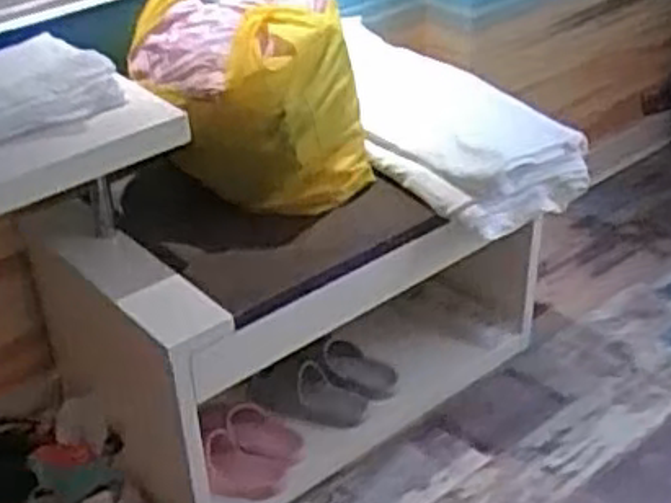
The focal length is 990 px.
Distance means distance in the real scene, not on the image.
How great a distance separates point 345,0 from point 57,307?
2.633 feet

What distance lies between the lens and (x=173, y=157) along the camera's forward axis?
1393 millimetres

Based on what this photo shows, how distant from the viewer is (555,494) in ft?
5.42

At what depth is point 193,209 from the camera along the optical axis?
5.055 feet

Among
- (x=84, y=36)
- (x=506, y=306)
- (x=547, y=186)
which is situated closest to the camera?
(x=84, y=36)

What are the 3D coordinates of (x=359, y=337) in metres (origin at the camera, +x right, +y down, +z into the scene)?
(0.044, 0.154, 1.762)

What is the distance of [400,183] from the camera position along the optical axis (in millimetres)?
1598

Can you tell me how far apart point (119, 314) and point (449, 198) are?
0.54 m

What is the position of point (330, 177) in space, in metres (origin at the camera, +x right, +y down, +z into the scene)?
(-0.007, -0.114, 1.527)

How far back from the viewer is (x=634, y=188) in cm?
231.1

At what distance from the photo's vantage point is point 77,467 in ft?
5.17

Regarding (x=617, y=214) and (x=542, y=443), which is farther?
(x=617, y=214)

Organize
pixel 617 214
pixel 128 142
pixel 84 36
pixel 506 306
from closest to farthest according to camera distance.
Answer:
1. pixel 128 142
2. pixel 84 36
3. pixel 506 306
4. pixel 617 214

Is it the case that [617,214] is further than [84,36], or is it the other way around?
[617,214]

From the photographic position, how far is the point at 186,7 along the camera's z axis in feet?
4.56

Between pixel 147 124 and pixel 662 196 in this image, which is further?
pixel 662 196

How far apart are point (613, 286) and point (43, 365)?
1.22 metres

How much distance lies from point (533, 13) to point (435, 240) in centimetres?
66.0

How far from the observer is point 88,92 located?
1329 mm

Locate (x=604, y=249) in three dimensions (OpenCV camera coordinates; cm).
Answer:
(59.5, -0.5, 216.5)

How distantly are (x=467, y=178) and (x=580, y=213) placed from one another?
755 millimetres

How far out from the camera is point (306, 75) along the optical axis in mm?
1449

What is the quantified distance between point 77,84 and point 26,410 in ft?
1.85
